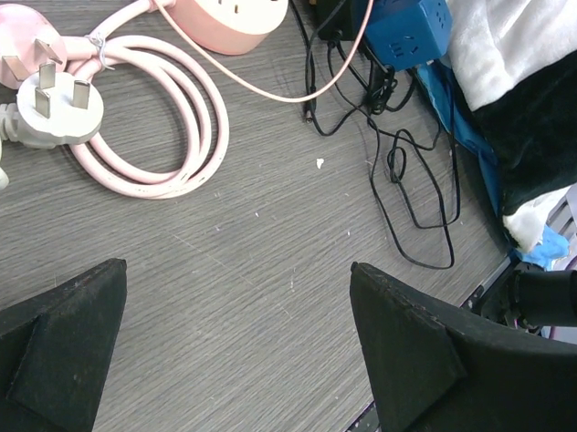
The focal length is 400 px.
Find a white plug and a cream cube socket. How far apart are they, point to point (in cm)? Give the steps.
White plug: at (59, 102), depth ≈ 16.9 cm
Cream cube socket: at (228, 25), depth ≈ 25.3 cm
Offset in the image plane ≈ 10.3 cm
Depth offset = 25.3 - 16.9 = 8.4 cm
Distance = sqrt(offset in the image plane^2 + depth offset^2) = sqrt(10.3^2 + 8.4^2) = 13.3 cm
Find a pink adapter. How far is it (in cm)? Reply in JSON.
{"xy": [19, 41], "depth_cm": 17.7}
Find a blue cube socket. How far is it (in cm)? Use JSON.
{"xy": [409, 23], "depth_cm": 34.8}
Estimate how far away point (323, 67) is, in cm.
34.7
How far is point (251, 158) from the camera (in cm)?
28.2
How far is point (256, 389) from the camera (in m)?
0.251
